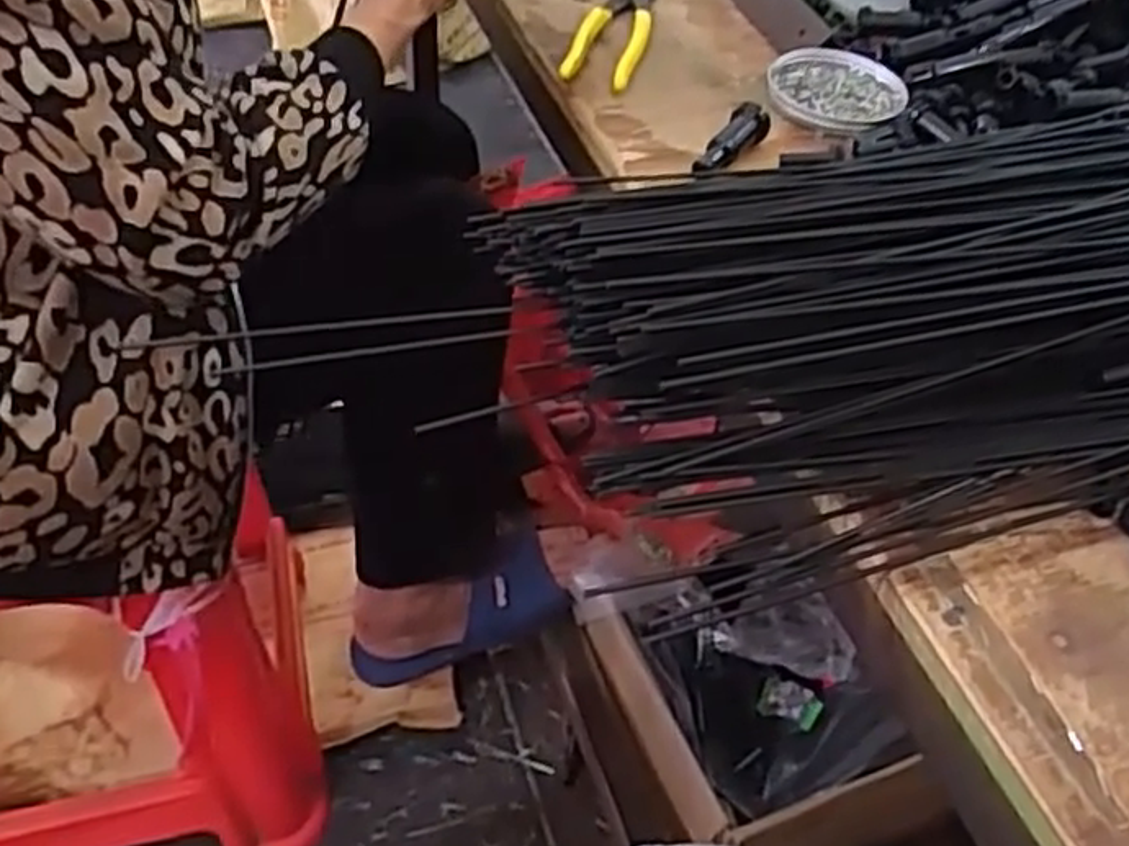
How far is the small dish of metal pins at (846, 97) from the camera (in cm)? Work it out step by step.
Endpoints: (766, 85), (909, 100)
Actual size ≈ 9.6 cm
Size in the image = √((909 - 766)² + (100 - 85)²) = 144 px
Focal length ≈ 1080 px
Distance = focal length · actual size / size in the image = 1080 · 9.6 / 144 = 72.0 cm
